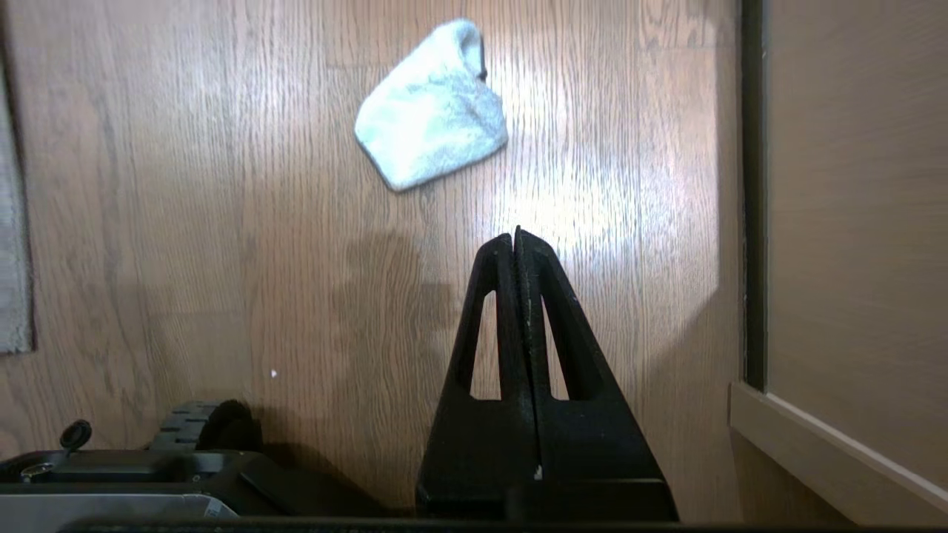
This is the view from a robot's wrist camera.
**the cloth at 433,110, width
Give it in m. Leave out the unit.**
0.164

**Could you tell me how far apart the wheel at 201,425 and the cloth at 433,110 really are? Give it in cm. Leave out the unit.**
41.9

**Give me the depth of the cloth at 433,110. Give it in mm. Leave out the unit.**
531

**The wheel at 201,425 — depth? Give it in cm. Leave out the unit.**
50.0

